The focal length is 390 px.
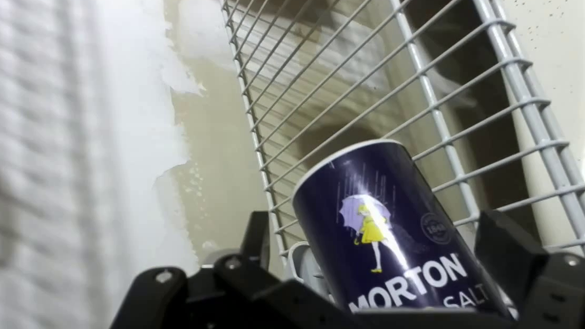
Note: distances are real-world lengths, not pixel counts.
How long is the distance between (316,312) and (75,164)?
0.37 metres

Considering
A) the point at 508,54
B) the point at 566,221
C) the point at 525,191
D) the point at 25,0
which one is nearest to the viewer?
the point at 508,54

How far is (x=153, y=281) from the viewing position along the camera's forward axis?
104 mm

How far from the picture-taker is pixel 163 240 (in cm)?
39.1

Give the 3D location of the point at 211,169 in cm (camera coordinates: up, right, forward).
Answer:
(-0.6, -9.4, 45.5)

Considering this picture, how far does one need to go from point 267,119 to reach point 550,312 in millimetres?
409

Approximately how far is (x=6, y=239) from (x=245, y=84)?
0.977 ft

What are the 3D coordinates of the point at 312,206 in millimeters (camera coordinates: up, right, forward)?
(-25, 12, 225)

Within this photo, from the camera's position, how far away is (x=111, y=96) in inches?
17.07

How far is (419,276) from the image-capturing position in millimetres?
181

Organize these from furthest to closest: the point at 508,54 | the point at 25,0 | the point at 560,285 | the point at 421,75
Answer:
the point at 25,0
the point at 421,75
the point at 508,54
the point at 560,285

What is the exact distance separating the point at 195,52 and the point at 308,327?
0.49 metres

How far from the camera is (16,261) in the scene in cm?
32.5

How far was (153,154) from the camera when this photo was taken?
0.43m

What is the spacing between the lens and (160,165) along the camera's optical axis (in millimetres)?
425

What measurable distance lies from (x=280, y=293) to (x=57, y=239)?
0.33m

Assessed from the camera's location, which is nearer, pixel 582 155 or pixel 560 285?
pixel 560 285

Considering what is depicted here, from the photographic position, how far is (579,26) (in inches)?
14.47

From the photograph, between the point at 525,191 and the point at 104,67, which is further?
the point at 104,67

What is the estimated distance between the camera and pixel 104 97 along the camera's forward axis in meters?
0.43

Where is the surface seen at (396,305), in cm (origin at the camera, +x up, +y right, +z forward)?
(-6.7, 4.9, 18.0)

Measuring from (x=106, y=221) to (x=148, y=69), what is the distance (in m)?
0.20
